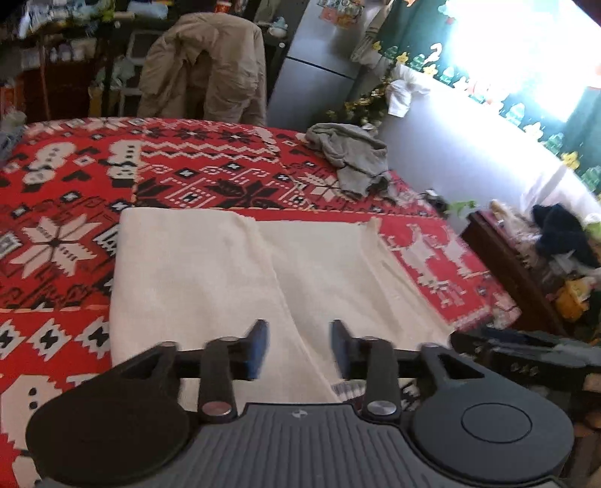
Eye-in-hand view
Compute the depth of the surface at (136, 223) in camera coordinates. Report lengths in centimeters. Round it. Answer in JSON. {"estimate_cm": 20}
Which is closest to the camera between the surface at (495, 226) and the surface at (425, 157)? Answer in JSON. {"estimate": "surface at (495, 226)"}
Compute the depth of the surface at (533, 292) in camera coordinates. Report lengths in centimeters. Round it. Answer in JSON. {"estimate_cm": 56}
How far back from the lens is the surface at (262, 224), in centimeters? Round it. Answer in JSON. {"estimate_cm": 28}
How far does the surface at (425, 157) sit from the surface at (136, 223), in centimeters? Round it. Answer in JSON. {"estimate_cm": 137}
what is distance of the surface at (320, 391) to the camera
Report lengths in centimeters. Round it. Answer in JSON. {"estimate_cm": 17}
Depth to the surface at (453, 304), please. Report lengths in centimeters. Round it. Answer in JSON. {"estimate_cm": 32}
